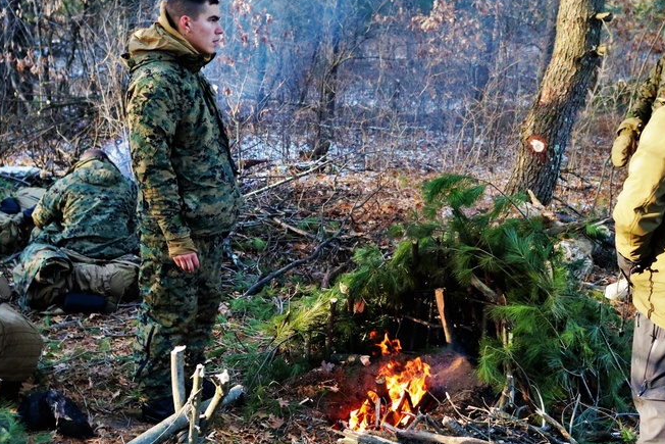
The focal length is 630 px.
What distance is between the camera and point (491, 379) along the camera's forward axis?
3977mm

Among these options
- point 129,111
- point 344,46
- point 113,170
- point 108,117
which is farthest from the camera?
point 344,46

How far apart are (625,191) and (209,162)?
237 centimetres

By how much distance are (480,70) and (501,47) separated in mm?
837

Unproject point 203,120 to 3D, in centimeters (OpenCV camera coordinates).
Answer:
(-76, -60, 386)

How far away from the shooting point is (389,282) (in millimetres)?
4641

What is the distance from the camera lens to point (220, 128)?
13.3 feet

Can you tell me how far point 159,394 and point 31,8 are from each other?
9541mm

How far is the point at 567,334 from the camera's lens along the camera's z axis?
4002mm

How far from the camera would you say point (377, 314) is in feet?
15.6

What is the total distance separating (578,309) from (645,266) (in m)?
1.19

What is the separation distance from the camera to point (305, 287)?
639 cm

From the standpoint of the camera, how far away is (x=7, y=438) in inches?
113

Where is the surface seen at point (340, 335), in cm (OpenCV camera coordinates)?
(6, 85, 468)

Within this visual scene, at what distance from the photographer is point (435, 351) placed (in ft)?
14.5

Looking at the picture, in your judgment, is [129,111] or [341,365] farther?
[341,365]

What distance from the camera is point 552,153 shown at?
6.60 meters

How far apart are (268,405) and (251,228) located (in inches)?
145

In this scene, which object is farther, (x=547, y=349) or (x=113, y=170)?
(x=113, y=170)

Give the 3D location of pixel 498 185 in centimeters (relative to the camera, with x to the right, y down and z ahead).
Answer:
(251, -56, 941)

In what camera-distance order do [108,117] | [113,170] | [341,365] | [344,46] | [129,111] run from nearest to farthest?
[129,111] → [341,365] → [113,170] → [108,117] → [344,46]

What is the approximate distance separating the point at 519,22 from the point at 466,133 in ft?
16.8

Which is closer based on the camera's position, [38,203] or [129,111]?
[129,111]
